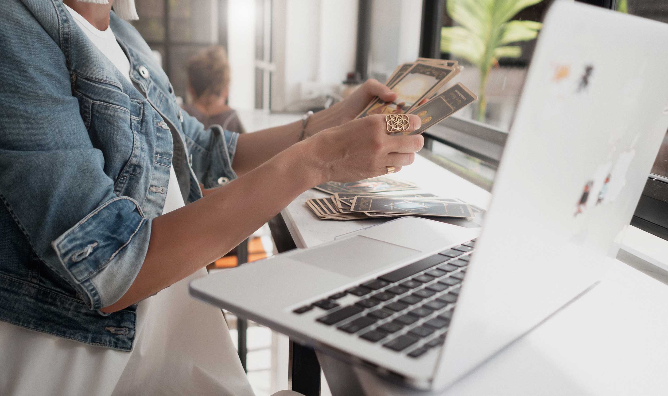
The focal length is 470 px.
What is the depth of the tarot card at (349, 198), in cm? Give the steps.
Opposite edges: (332, 199), (438, 199)
Actual size ≈ 20.9 cm
Size in the image = 438 − 332 = 106 px
Depth = focal length × actual size / size in the image = 470 × 20.9 / 106 = 92.7 cm
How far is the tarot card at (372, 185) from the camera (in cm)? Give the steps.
Opposite edges: (318, 189), (409, 183)
Actual size ≈ 20.6 cm
Size in the image = √((409 − 318)² + (189 − 183)²) = 91 px
Depth = focal length × actual size / size in the image = 470 × 20.6 / 91 = 106.4 cm
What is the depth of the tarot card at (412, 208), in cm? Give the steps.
Opposite edges: (352, 203), (471, 209)
Actual size ≈ 22.2 cm
Size in the image = √((471 − 352)² + (209 − 203)²) = 119 px
Depth = focal length × actual size / size in the image = 470 × 22.2 / 119 = 87.7 cm
